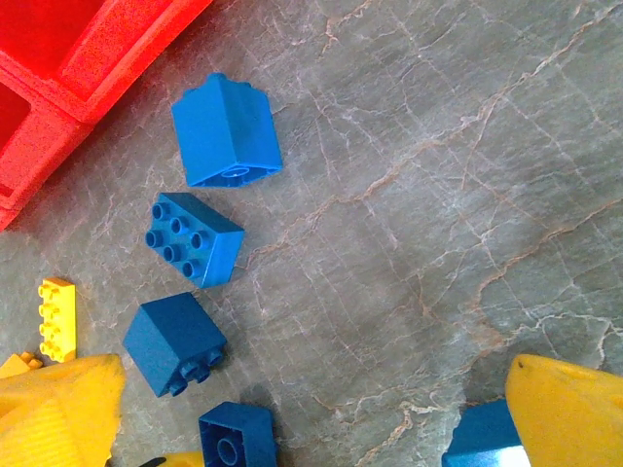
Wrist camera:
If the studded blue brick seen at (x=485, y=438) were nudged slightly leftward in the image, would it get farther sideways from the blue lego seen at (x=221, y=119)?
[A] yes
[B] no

[B] no

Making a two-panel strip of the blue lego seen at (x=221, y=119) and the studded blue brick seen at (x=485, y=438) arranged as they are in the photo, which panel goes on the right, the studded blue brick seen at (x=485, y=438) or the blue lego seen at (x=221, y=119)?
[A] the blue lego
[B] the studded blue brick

[B] the studded blue brick

